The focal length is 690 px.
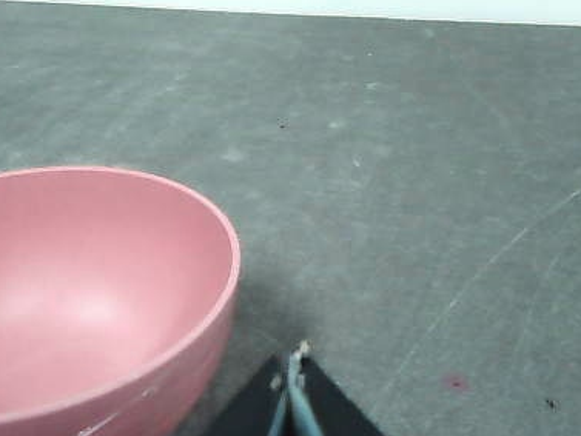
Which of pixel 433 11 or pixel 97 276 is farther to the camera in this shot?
pixel 433 11

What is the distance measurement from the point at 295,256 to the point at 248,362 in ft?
0.270

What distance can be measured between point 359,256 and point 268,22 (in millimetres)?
435

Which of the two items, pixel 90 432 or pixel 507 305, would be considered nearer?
pixel 90 432

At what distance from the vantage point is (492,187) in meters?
0.434

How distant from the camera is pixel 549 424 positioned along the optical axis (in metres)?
0.275

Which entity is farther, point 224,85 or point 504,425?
point 224,85

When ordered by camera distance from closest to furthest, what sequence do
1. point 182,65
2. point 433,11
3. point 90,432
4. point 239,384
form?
point 90,432
point 239,384
point 182,65
point 433,11

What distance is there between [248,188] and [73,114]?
18.3 cm

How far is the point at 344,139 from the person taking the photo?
0.497 m

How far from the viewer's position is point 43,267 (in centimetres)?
31.2

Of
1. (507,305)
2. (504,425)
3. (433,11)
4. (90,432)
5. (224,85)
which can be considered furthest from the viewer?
(433,11)

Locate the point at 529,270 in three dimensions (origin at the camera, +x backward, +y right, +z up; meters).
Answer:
(-0.360, 0.124, -0.027)

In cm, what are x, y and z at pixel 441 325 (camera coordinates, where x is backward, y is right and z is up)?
(-32.5, 7.1, -5.1)

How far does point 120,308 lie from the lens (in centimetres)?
31.3

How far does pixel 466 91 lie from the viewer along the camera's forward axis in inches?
22.32

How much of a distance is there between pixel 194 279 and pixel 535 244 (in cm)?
19.7

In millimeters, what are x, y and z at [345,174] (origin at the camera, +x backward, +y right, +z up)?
(-451, 36, 28)

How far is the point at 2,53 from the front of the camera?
0.659 meters

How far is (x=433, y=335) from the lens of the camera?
320mm

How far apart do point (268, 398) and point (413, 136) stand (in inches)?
16.10

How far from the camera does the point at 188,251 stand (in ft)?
0.955

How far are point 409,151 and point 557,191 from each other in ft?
0.331
